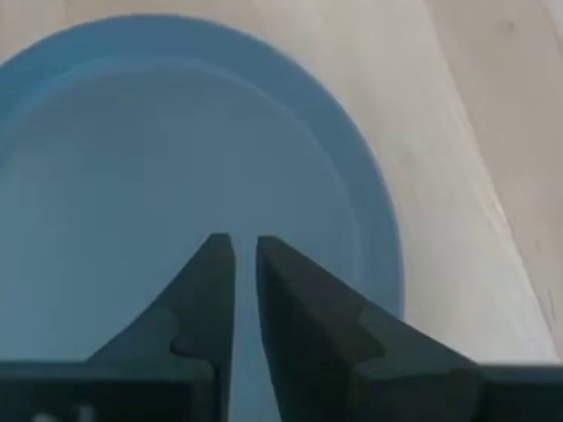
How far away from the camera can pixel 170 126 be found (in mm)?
265

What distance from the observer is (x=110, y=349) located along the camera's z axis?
2.38 inches

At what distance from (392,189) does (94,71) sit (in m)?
0.173

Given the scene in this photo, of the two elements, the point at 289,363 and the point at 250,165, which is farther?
the point at 250,165

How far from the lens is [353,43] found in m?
0.265

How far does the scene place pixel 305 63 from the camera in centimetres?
26.6

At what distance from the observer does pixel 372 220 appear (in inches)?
9.54

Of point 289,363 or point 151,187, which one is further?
point 151,187

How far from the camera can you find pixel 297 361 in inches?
3.20

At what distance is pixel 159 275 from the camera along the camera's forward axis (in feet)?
0.829

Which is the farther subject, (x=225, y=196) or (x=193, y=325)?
(x=225, y=196)

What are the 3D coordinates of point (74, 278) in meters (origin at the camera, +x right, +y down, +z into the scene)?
(-0.109, 0.036, 0.256)

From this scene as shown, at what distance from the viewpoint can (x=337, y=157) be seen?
9.75 inches

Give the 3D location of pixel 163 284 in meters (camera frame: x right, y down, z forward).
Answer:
(-0.060, 0.037, 0.252)

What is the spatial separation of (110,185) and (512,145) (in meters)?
0.196

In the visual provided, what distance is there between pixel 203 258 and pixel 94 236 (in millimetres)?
187

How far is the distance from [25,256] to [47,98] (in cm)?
9.2

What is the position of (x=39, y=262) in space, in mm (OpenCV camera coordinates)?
(-131, 29, 260)

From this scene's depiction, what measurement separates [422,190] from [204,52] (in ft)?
0.424

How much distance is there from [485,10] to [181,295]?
243 mm

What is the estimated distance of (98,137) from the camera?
268 mm
